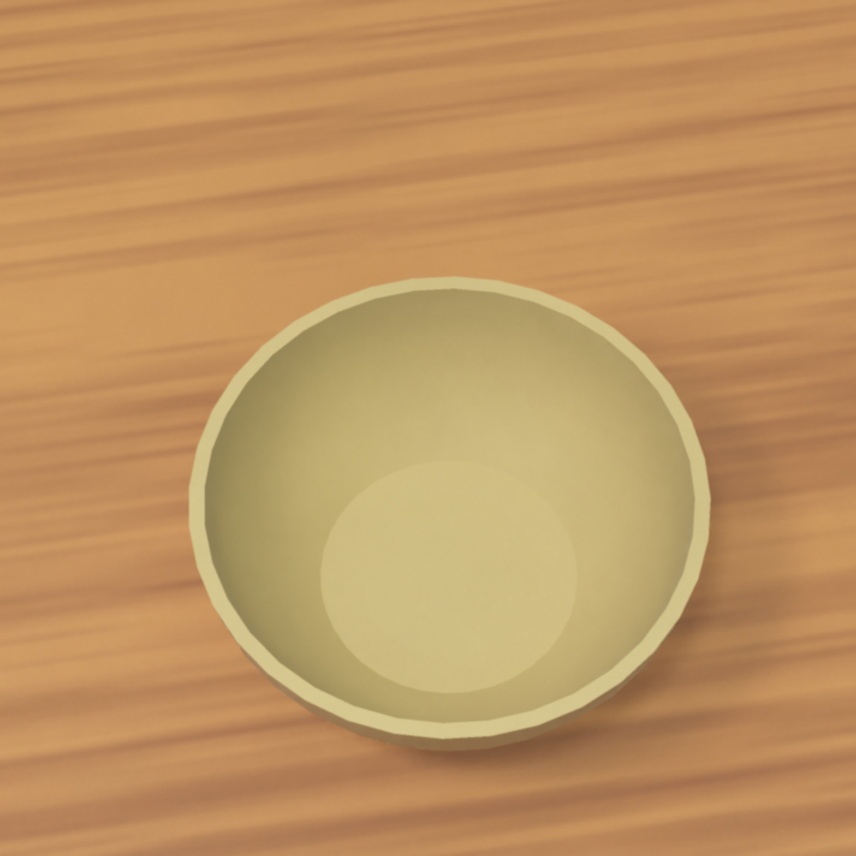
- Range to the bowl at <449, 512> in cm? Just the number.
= 42.5
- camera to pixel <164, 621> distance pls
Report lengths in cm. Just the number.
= 41.7
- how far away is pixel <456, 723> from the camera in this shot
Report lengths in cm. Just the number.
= 36.2
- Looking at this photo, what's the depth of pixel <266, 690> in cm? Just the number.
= 40.9
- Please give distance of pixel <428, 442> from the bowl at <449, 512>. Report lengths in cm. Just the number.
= 1.7
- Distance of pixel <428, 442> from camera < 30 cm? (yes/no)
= No
